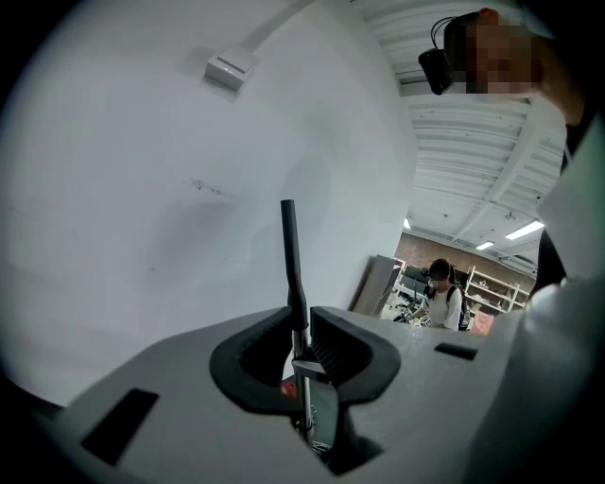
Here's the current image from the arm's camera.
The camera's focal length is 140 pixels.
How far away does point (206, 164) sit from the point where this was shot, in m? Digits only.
0.234

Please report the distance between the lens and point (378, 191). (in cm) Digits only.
79.8

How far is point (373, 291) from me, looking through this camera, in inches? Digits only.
34.9

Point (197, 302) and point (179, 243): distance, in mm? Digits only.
158

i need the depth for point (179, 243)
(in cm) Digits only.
23.9

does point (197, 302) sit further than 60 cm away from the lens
No

